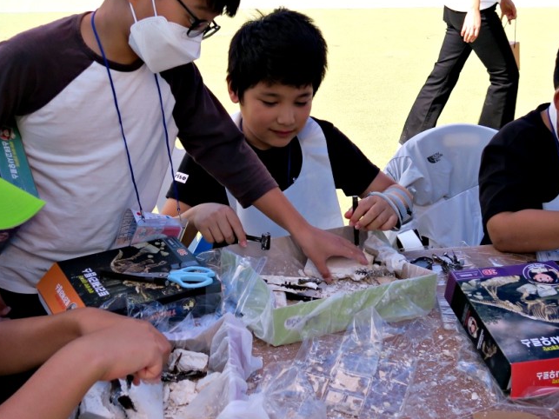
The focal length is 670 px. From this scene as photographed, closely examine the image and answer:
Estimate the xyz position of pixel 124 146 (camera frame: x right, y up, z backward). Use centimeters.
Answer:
(-43, 17, -184)

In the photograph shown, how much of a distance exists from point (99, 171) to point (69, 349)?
0.81 metres

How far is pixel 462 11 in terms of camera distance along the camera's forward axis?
4.63m

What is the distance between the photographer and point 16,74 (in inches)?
64.0

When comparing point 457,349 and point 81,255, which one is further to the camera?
point 81,255

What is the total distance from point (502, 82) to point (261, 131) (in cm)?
290

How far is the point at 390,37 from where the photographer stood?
8.28 metres

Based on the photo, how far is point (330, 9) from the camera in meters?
9.46

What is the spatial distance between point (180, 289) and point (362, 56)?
638cm

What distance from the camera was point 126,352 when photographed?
1.15m

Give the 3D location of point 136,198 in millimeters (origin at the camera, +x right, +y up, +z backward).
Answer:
(-415, 31, -1946)

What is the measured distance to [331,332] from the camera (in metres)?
1.58

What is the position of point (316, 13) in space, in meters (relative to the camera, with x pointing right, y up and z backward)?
(0.50, 2.66, -9.16)

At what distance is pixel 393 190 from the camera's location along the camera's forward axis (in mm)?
2298

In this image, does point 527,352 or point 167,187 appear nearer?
point 527,352

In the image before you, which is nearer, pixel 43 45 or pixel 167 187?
pixel 43 45

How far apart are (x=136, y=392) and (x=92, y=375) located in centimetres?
15

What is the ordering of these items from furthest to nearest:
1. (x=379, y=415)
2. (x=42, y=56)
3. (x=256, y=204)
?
(x=256, y=204) > (x=42, y=56) > (x=379, y=415)

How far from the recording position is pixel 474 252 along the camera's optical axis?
2071mm

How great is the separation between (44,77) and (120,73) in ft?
0.65

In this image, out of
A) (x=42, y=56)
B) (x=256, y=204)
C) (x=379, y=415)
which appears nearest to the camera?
(x=379, y=415)

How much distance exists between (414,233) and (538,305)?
129 centimetres

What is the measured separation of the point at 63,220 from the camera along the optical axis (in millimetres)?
1830
